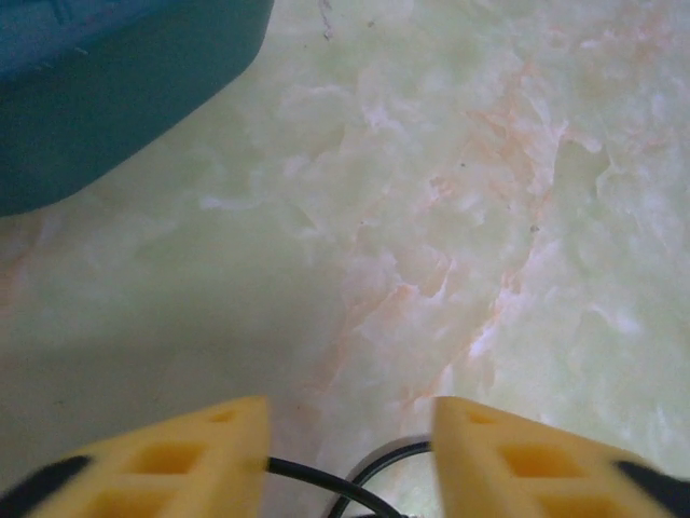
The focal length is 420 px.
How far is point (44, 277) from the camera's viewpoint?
0.122 m

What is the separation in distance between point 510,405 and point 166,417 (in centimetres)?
11.6

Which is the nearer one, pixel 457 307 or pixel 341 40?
pixel 457 307

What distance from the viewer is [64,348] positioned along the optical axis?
0.118 m

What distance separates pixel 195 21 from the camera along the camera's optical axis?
0.329ft

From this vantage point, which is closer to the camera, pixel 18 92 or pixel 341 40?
pixel 18 92

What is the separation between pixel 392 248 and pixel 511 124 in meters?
0.098

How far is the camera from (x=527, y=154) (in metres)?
0.200

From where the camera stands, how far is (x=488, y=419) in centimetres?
8.2

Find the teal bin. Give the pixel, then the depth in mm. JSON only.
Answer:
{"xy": [120, 98], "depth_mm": 102}

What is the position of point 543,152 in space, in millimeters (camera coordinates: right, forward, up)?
(96, 204, 51)

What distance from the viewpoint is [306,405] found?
0.433 ft

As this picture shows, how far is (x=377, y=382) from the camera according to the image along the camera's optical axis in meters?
0.141

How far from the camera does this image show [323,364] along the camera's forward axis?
0.138 metres

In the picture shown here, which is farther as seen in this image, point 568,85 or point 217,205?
point 568,85

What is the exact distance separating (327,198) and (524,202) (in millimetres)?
92

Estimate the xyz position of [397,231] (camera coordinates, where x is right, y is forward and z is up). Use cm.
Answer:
(2.0, 16.4, 1.0)

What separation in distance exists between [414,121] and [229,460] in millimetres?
160

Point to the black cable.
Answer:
[323,479]
